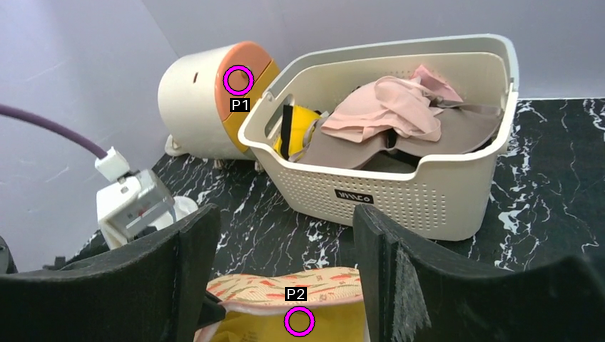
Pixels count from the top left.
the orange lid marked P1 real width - 2.9 in
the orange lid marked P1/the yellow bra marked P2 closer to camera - the yellow bra
